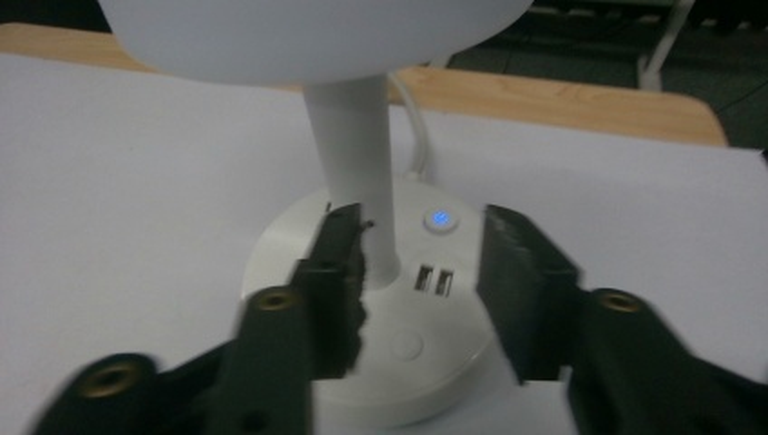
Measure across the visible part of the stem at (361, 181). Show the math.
True span ≈ 2.1 cm
Endpoints: (327, 184), (392, 179)
Span in pixels = sqrt((392 - 327)^2 + (184 - 179)^2) = 65 px
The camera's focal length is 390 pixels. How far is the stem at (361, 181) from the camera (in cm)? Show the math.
Distance = focal length * true span / span in pixels = 390 * 2.1 / 65 = 12.6 cm
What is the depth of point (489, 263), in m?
0.10
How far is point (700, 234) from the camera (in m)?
0.21
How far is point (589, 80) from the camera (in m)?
1.37
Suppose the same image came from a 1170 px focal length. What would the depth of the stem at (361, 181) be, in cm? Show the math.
Distance = focal length * true span / span in pixels = 1170 * 2.1 / 65 = 37.8 cm
